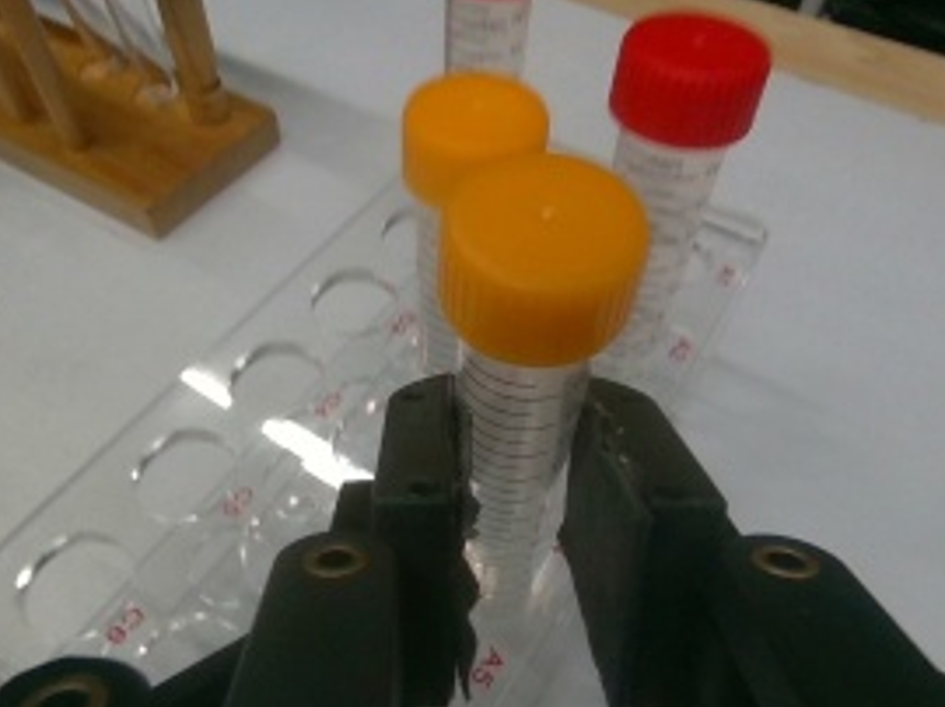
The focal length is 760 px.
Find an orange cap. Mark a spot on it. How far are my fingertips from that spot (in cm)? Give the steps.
Where the fingertips would meet: at (499, 460), depth ≈ 11.2 cm
Orange cap: at (547, 236), depth ≈ 6.0 cm
Forward = object depth - fingertip depth = 6.0 - 11.2 = -5.2 cm
Right of the fingertips ≈ 0.0 cm
Down from the fingertips ≈ -2.2 cm
Distance = sqrt(forward^2 + right^2 + down^2) = sqrt((-5.2)^2 + 0.0^2 + (-2.2)^2) = 5.6 cm
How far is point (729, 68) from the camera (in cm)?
10.0
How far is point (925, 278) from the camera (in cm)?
25.6
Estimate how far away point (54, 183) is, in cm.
27.6
